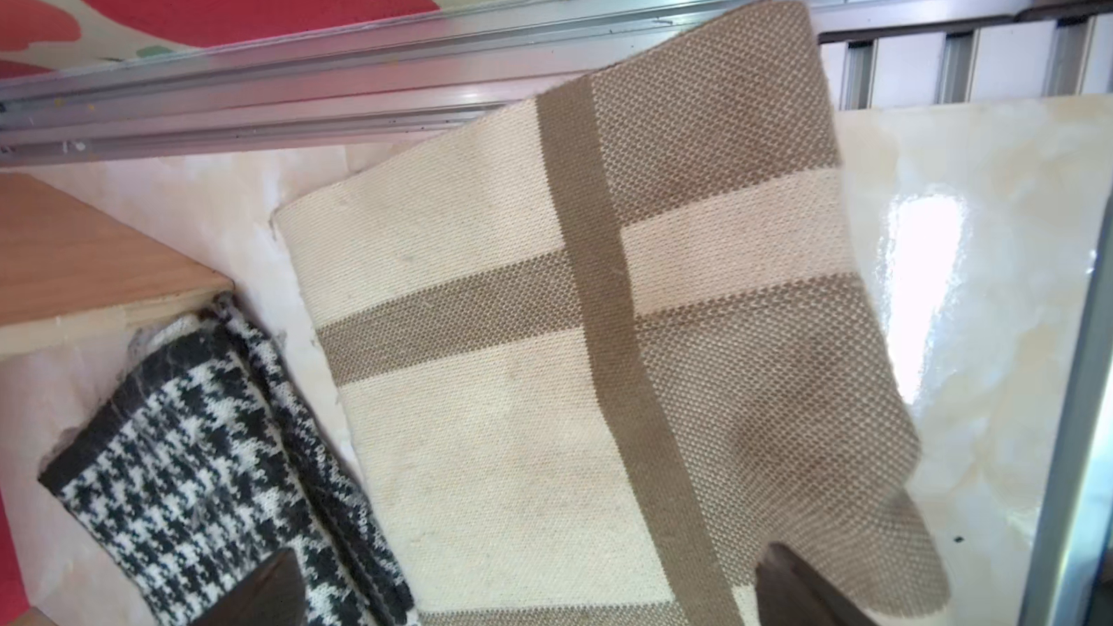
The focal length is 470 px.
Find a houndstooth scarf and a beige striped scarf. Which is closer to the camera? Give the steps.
Houndstooth scarf: pixel (199, 468), depth ~ 25.6 cm
Beige striped scarf: pixel (503, 446), depth ~ 21.0 cm
Compare the depths: 21.0 < 25.6
Closer to the camera: beige striped scarf
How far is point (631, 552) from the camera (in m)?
0.20
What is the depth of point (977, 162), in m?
0.15
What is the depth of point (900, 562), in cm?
15.3
